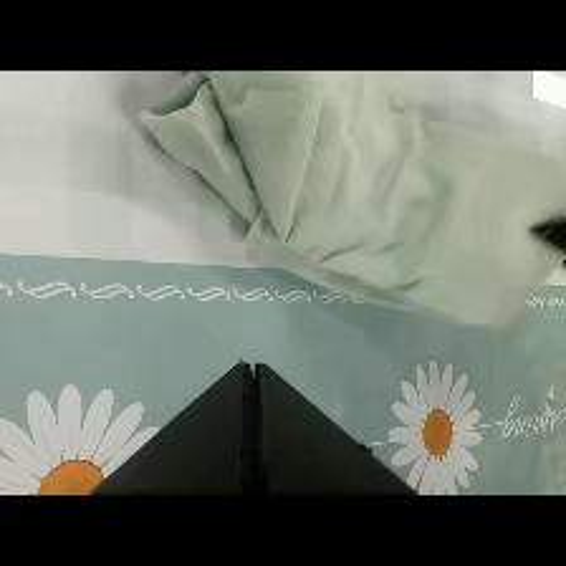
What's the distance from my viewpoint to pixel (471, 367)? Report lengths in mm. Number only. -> 550
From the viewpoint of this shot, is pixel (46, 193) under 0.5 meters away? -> yep
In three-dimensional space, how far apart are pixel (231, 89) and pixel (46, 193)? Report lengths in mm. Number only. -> 137
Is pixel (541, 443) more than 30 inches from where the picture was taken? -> nope
